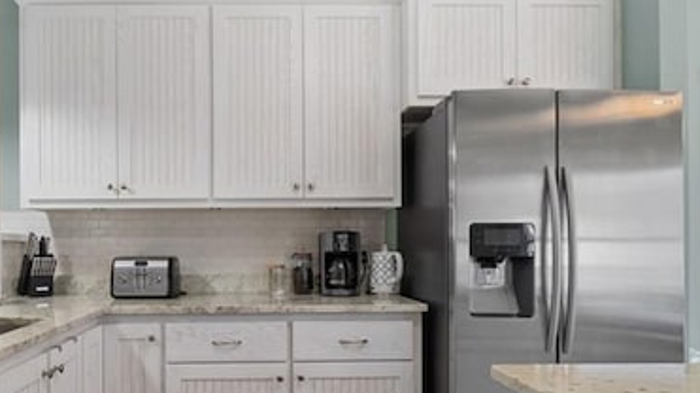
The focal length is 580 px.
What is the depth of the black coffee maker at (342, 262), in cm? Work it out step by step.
Edge pixels: (342, 229), (342, 295)
True size ≈ 32.5 cm
Size in pixels = 295 - 229 = 66 px
Depth = focal length × true size / size in pixels = 580 × 32.5 / 66 = 285.6 cm
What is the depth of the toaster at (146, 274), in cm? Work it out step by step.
Edge pixels: (109, 278), (180, 277)
True size ≈ 34.0 cm
Size in pixels = √((180 - 109)² + (278 - 277)²) = 71 px
Depth = focal length × true size / size in pixels = 580 × 34.0 / 71 = 277.7 cm
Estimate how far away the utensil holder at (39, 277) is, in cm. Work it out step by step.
Edge pixels: (37, 253), (37, 296)
True size ≈ 20.8 cm
Size in pixels = 296 - 253 = 43 px
Depth = focal length × true size / size in pixels = 580 × 20.8 / 43 = 280.6 cm
